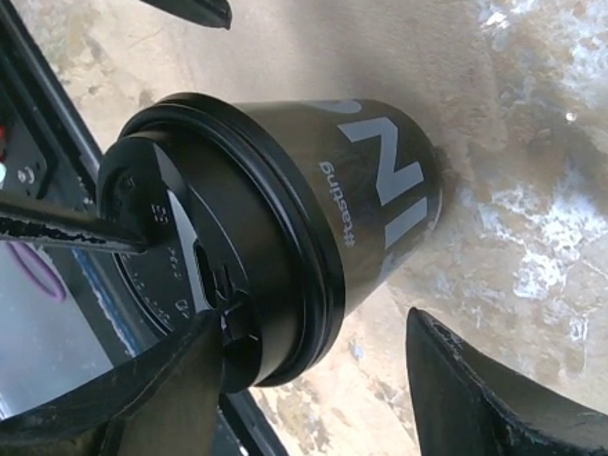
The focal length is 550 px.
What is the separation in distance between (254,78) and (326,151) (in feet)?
0.39

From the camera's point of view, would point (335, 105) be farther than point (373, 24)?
No

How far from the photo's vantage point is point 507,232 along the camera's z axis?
0.651 ft

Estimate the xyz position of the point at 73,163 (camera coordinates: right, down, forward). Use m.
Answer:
(-0.167, -0.046, 0.401)

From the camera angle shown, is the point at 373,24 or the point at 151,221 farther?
the point at 373,24

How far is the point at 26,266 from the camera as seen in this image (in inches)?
20.30

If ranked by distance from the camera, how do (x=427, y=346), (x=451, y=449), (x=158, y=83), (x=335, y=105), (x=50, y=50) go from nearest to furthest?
(x=451, y=449), (x=427, y=346), (x=335, y=105), (x=158, y=83), (x=50, y=50)

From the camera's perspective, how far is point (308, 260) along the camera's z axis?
0.448ft

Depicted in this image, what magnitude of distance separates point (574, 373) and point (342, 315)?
10.7 centimetres

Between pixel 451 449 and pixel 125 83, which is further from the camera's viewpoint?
pixel 125 83

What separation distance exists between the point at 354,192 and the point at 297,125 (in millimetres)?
25

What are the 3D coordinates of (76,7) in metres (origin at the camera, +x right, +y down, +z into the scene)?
(-0.139, -0.134, 0.340)

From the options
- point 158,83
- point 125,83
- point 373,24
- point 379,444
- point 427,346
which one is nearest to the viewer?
point 427,346

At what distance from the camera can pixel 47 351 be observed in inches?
21.90

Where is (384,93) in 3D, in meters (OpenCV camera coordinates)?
(0.032, -0.053, 0.216)

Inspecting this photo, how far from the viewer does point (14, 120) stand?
0.42 metres

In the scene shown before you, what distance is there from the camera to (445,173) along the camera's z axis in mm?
208

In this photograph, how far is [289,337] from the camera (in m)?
0.14

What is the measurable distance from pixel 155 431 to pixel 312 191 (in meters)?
0.08

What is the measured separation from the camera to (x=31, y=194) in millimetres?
442

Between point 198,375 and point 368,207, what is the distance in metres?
0.07

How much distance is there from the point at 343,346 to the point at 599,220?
0.14m

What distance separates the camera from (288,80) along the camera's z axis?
247 millimetres
